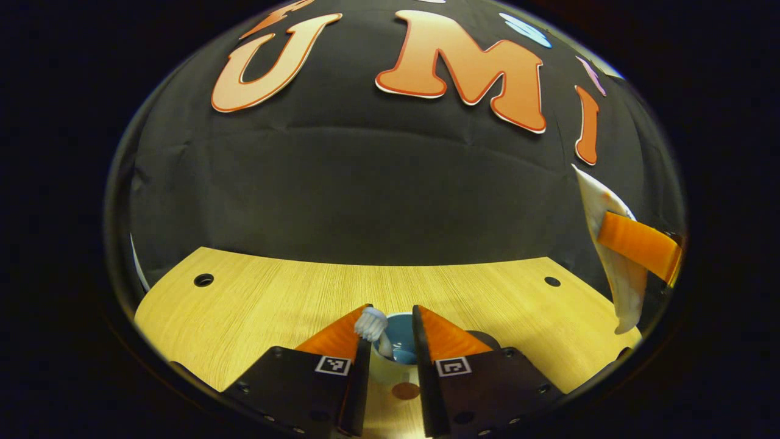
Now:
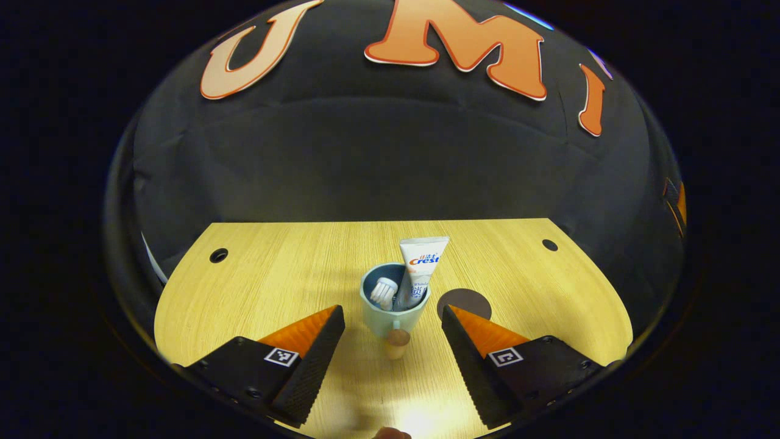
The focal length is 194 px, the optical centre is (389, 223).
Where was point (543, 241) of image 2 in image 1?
[546, 279]
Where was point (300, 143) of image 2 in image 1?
[302, 174]
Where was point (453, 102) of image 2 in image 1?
[458, 140]
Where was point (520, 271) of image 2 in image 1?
[525, 310]
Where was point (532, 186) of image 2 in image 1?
[532, 224]
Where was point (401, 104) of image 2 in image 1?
[408, 141]
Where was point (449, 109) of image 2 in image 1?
[454, 147]
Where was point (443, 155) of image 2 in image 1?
[447, 195]
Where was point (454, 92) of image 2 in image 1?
[459, 127]
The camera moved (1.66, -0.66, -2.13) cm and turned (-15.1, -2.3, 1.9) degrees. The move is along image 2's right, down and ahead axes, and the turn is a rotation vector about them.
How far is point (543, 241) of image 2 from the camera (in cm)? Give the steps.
In image 1: (546, 279)
Lens distortion: too large to triangulate
Depth by eye ≈ 45.8 cm
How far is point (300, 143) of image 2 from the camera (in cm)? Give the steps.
In image 1: (302, 174)
Lens distortion: too large to triangulate
Depth by eye ≈ 31.0 cm
